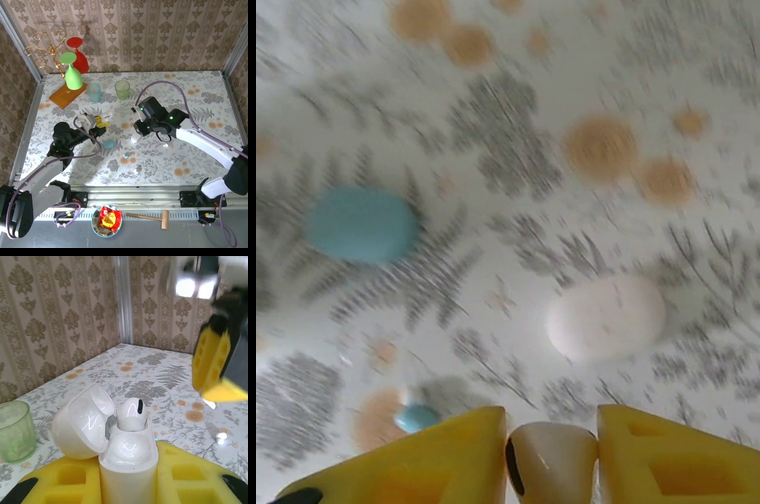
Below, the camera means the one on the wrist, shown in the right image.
[request] hand lined up w/ the closed white case seen at (606, 316) to within 3 cm?
[reply] No
[request] Tell me the sideways distance I'd have to cover to line up with the light-blue case seen at (360, 225). A rough figure will do.
[reply] Left by 10 cm
[request] What is the projected distance from the fingertips to the light-blue case seen at (360, 225) along the approach direction? A rough figure will do.
[reply] Approximately 18 cm
[request] Teleop check — nudging the hand 9.3 cm forward, would it still be short of the closed white case seen at (606, 316)?
[reply] Yes
